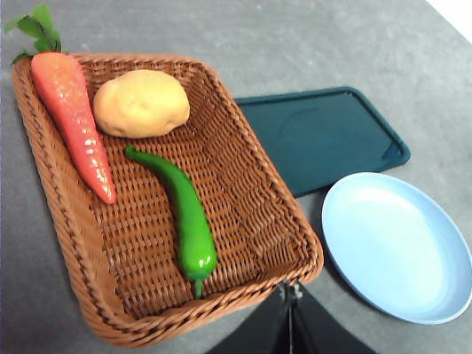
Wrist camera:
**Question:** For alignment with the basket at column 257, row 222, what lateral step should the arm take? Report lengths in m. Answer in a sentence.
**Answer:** Taken left-right from the claw, the basket is located 0.033 m to the left.

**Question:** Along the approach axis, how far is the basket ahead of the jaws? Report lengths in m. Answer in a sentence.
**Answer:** To be level with the basket, the gripper must still advance 0.255 m.

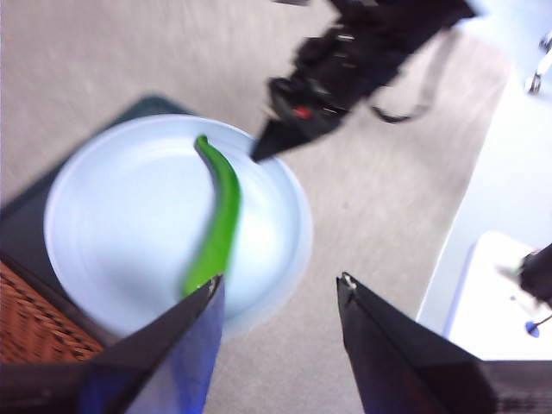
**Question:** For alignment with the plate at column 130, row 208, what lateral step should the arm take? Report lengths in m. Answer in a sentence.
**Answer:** Taken left-right from the claw, the plate at column 130, row 208 is located 0.137 m to the left.

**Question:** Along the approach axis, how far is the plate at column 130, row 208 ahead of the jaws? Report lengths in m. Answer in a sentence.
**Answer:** To be level with the plate at column 130, row 208, the gripper must still advance 0.216 m.

